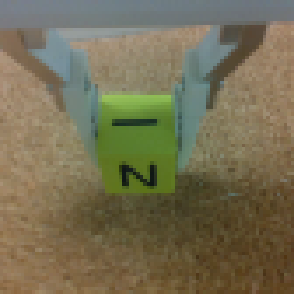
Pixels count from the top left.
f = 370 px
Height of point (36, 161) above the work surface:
0 millimeters.
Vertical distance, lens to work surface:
165 millimeters.
